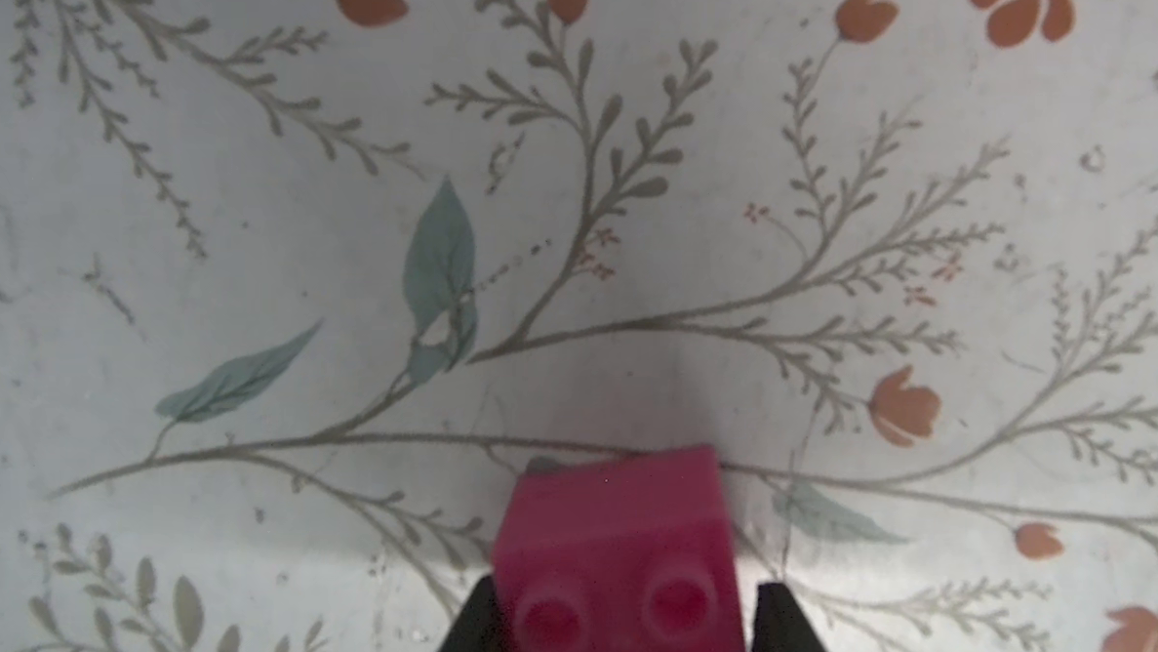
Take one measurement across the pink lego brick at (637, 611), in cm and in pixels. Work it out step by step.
Physical size ≈ 2.9 cm
Edges: (508, 634), (738, 595)
Apparent size = √((738 − 508)² + (634 − 595)²) = 233 px
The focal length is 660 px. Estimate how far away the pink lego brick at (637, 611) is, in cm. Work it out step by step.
Distance = focal length × physical size / apparent size = 660 × 2.9 / 233 = 8.2 cm
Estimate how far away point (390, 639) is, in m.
0.11
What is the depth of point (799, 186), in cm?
9.7
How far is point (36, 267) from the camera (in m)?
0.10
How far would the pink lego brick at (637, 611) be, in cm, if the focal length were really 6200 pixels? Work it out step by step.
Distance = focal length × physical size / apparent size = 6200 × 2.9 / 233 = 77.2 cm
